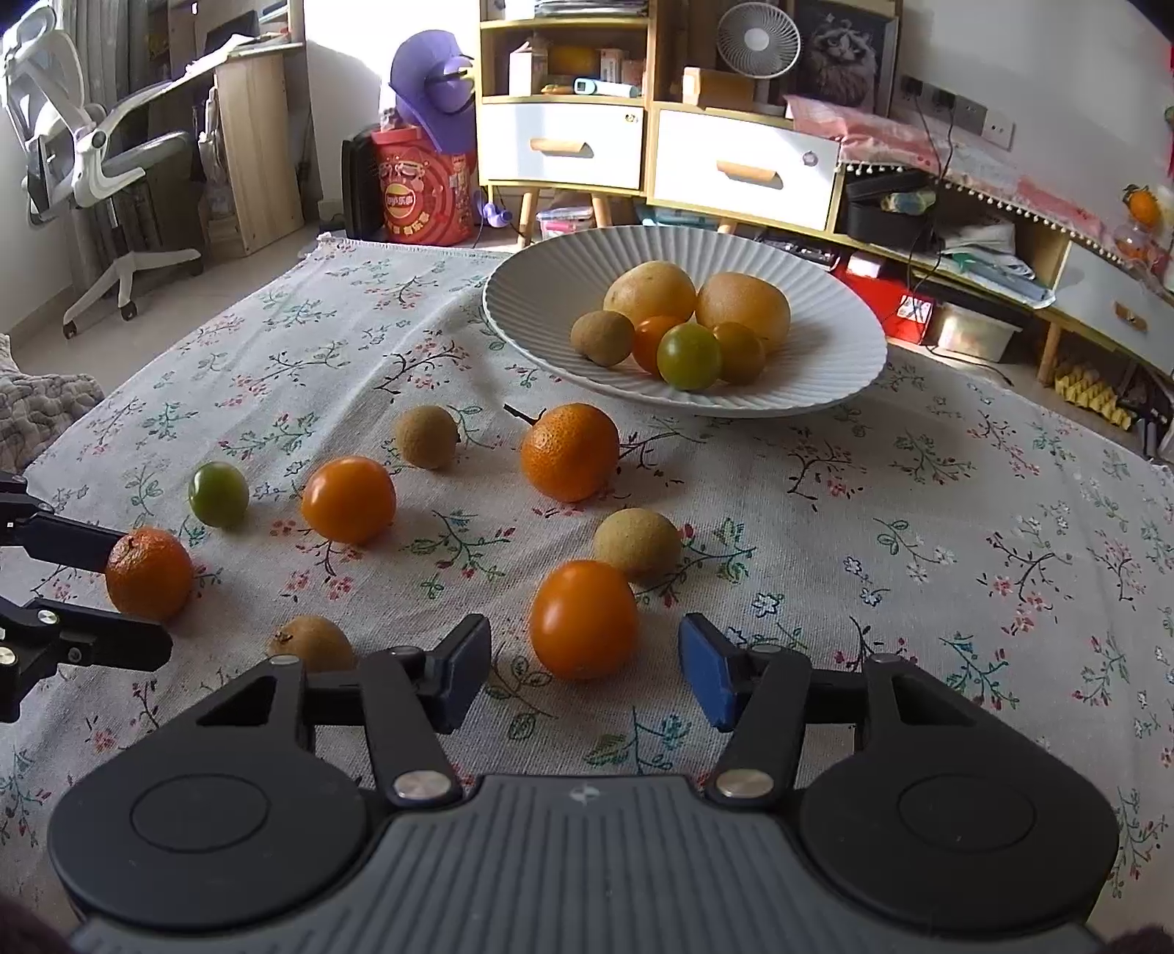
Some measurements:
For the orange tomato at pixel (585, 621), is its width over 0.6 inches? Yes
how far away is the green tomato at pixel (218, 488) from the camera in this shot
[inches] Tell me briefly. Approximately 7.1 inches.
